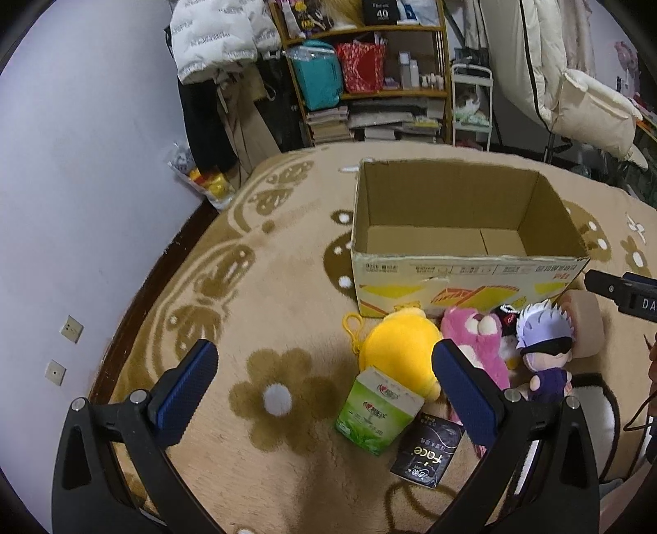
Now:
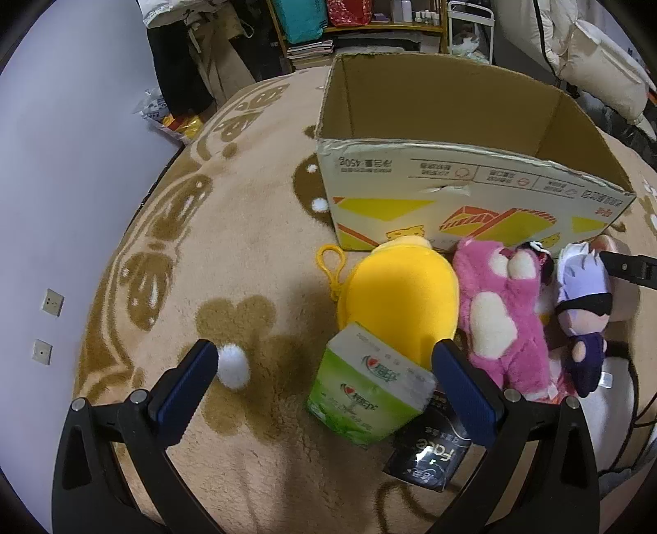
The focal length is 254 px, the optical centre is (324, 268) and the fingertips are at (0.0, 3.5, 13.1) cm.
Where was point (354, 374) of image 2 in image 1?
[372, 394]
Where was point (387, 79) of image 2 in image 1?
[397, 181]
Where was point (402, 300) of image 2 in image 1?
[404, 351]
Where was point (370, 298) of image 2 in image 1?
[382, 350]
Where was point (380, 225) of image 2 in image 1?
[390, 301]
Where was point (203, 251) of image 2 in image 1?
[250, 311]
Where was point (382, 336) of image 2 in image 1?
[390, 373]
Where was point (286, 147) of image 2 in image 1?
[317, 229]
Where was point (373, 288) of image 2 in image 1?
[384, 344]
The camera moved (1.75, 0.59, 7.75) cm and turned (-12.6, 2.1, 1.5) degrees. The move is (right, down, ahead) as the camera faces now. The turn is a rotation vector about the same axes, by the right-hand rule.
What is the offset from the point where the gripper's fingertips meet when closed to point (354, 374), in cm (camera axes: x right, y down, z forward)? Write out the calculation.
In image 1: (372, 394)
Lens distortion: too large to triangulate
Estimated depth ≈ 10.2 cm
Right of the camera ≈ 1.3 cm
Down from the camera ≈ 4.6 cm
Offset = (right, down, depth) − fingertips = (1.3, 4.6, 10.2) − (0.0, 3.5, 13.1) = (1.3, 1.1, -2.9) cm
Between the fingers? maybe
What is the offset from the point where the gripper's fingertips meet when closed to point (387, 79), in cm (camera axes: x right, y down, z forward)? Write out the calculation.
In image 1: (397, 181)
Lens distortion: too large to triangulate
Estimated depth ≈ 17.8 cm
Right of the camera ≈ 5.6 cm
Down from the camera ≈ -17.1 cm
Offset = (right, down, depth) − fingertips = (5.6, -17.1, 17.8) − (0.0, 3.5, 13.1) = (5.6, -20.6, 4.7) cm
Between the fingers? no
